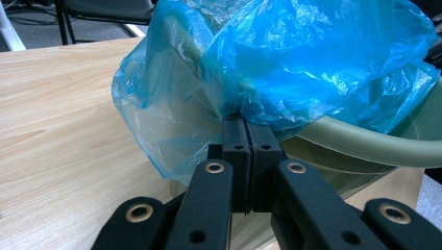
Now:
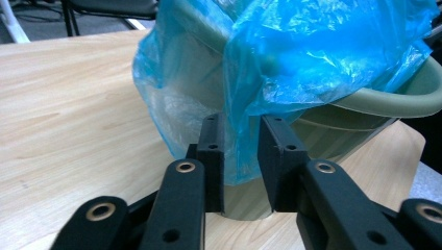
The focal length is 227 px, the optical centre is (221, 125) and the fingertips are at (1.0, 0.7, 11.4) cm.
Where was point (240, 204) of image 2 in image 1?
[239, 236]
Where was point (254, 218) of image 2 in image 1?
[254, 247]
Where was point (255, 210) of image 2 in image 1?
[257, 241]
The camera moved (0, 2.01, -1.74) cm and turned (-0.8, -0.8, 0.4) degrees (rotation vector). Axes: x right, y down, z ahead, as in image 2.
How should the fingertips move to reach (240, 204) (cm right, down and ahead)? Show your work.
In image 1: (239, 236)
Lens distortion: small
Corrected for the turn = (239, 236) rotated by (0.8, 0.8, -0.4) degrees = (243, 232)
Parallax in y = 232 - 204 = 28 px
Pixels from centre = 232 - 125 = 107 px
Depth = (focal length × move down - pixels from centre × move ahead) / parallax = (227 × 2.01 - 107 × (-1.74)) / 28 = (456.27 - (-186.18)) / 28 = 642.45 / 28 = 22.9 cm
Right of the camera = (x - centre x) × depth / focal length = (240 - 221) × 22.9 / 227 = 1.9 cm
Down from the camera = (y - centre y) × depth / focal length = (204 - 125) × 22.9 / 227 = 8.0 cm
From the fingertips = (right, down, depth) - fingertips = (1.9, 8.0, 22.9) - (1.0, 0.7, 11.4) = (0.9, 7.3, 11.5) cm
If I closed now, would that point be between the fingertips? no
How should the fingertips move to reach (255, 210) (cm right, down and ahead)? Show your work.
In image 1: (257, 241)
Lens distortion: small
Corrected for the turn = (257, 241) rotated by (0.8, 0.8, -0.4) degrees = (261, 237)
Parallax in y = 237 - 210 = 27 px
Pixels from centre = 237 - 125 = 112 px
Depth = (focal length × move down - pixels from centre × move ahead) / parallax = (227 × 2.01 - 112 × (-1.74)) / 27 = (456.27 - (-194.88)) / 27 = 651.15 / 27 = 24.1 cm
Right of the camera = (x - centre x) × depth / focal length = (255 - 221) × 24.1 / 227 = 3.6 cm
Down from the camera = (y - centre y) × depth / focal length = (210 - 125) × 24.1 / 227 = 9.0 cm
From the fingertips = (right, down, depth) - fingertips = (3.6, 9.0, 24.1) - (1.0, 0.7, 11.4) = (2.6, 8.3, 12.7) cm
If I closed now, would that point be between the fingertips? no
